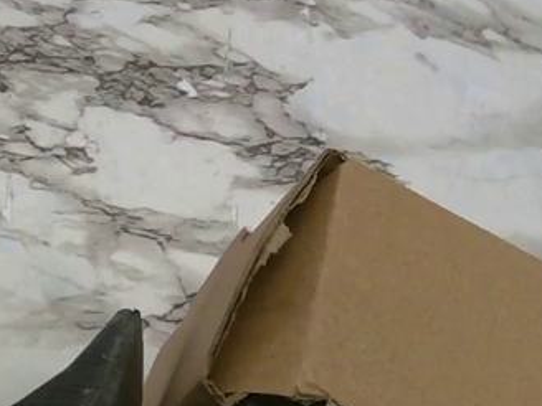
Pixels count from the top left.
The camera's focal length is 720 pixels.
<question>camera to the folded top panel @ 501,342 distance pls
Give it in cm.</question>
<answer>Approx. 11.6 centimeters</answer>
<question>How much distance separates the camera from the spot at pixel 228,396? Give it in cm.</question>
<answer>Approx. 9.5 centimeters</answer>
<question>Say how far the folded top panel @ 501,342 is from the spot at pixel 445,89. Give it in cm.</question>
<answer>Approx. 23.5 centimeters</answer>
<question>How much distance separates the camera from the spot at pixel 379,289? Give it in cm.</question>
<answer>Approx. 11.1 centimeters</answer>
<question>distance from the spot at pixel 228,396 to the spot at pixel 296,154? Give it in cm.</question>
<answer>Approx. 18.3 centimeters</answer>
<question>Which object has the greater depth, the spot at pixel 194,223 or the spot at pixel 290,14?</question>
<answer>The spot at pixel 290,14</answer>
